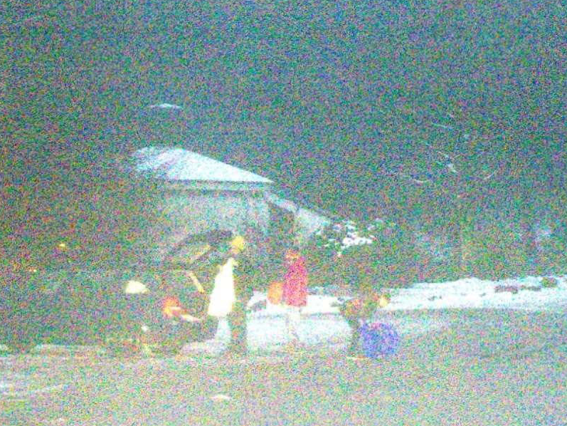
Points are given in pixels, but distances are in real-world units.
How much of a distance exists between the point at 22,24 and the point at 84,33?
41.9 inches

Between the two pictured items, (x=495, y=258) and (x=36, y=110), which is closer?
(x=36, y=110)

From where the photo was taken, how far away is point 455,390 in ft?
94.2

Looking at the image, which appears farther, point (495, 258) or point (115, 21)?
point (495, 258)

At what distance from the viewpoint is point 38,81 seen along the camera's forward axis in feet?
136

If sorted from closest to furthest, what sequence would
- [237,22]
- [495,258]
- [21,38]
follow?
[21,38] < [237,22] < [495,258]

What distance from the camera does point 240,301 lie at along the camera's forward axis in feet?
118

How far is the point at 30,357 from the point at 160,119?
10297mm

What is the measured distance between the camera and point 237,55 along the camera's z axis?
134 feet

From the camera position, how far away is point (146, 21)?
41086mm

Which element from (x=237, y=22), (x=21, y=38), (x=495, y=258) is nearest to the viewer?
(x=21, y=38)

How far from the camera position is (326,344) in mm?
36815

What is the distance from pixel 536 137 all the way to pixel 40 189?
1131 inches

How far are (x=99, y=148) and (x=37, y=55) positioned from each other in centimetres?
224

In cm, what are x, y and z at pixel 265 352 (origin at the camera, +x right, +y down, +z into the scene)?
(-27, 206, 3635)

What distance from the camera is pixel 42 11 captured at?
41.4m

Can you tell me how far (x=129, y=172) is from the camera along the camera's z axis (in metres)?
42.3

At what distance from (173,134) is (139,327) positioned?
10.0 m

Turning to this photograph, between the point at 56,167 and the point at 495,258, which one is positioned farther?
the point at 495,258

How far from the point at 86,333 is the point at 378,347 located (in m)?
4.50

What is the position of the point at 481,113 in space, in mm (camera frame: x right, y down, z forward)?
(5509, -2745, 67888)

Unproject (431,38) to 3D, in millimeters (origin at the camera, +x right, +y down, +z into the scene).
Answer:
(4086, -4776, 67532)

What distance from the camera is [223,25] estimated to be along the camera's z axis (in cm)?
4113
